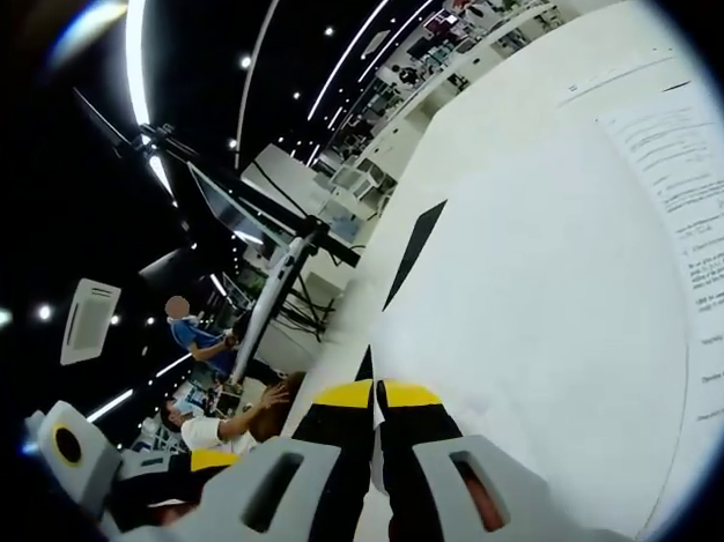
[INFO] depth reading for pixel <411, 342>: 22 cm.
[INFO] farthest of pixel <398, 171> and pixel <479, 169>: Pixel <398, 171>.
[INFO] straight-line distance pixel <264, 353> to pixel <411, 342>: 158 cm.
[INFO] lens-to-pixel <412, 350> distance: 21 cm.
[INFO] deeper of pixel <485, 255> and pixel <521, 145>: Pixel <521, 145>.
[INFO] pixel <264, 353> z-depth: 153 cm.
